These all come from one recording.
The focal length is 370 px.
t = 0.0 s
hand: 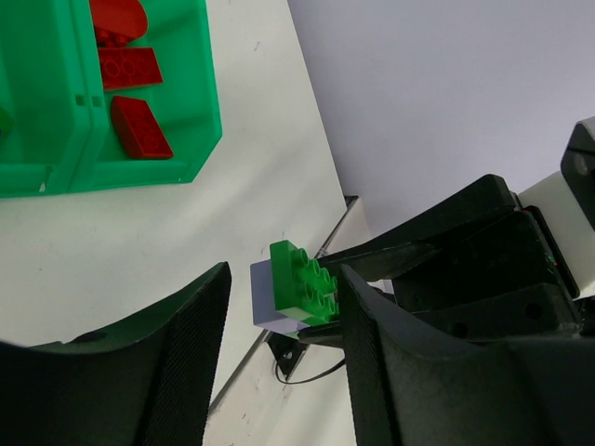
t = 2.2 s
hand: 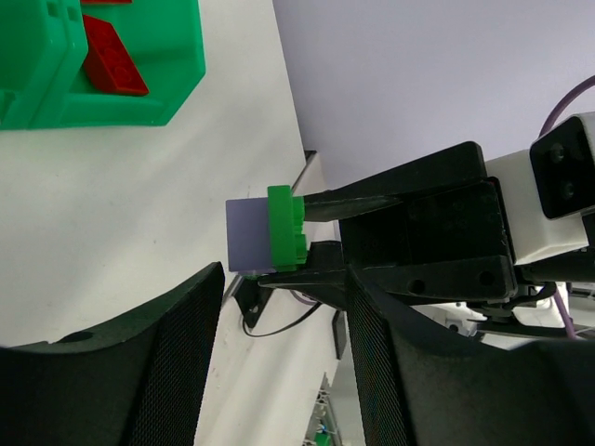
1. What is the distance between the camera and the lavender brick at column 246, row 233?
14.9 centimeters
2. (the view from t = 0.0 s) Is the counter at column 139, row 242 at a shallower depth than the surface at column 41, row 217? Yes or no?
No
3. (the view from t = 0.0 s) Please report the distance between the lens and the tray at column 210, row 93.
31.9 centimeters
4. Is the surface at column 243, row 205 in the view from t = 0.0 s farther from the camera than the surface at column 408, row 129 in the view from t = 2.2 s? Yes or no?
No
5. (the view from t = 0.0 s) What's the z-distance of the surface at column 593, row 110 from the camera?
49.9 centimeters
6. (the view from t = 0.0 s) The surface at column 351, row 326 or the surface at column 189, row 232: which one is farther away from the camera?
The surface at column 189, row 232
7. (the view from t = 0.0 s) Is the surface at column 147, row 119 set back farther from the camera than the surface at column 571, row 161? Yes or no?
Yes
